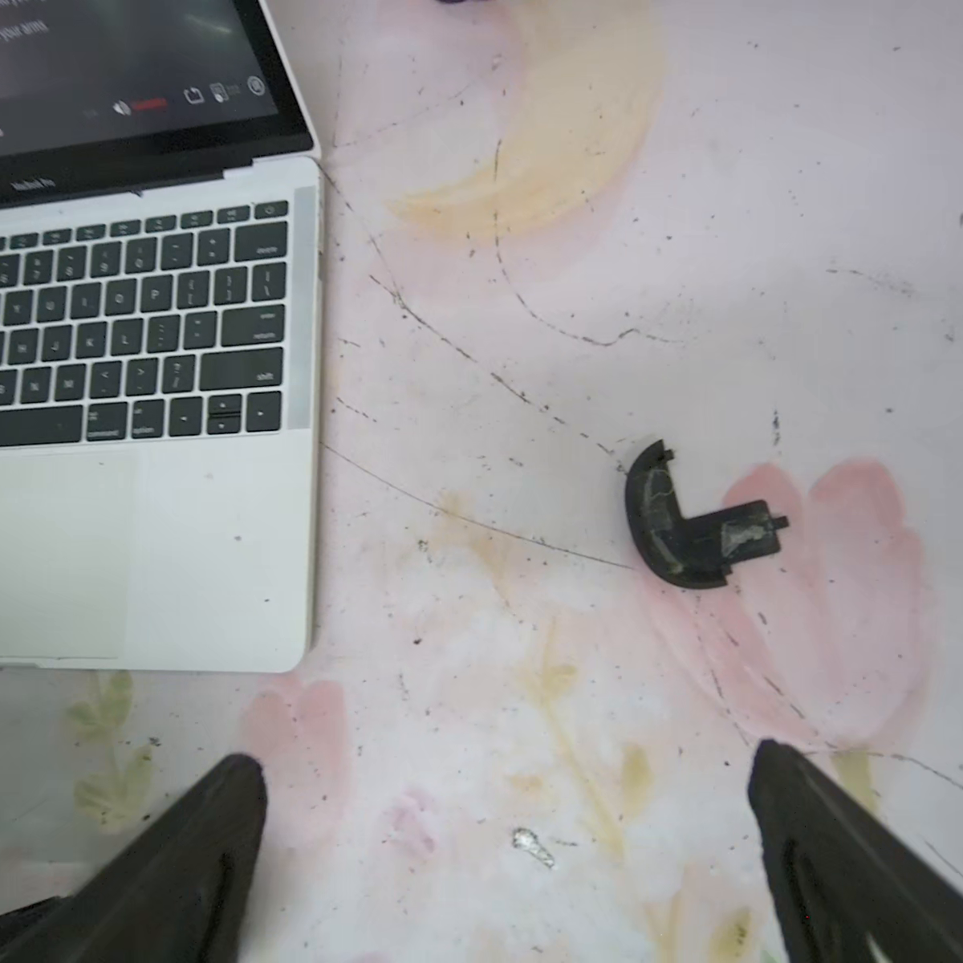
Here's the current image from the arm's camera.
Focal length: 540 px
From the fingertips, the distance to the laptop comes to 27.0cm.
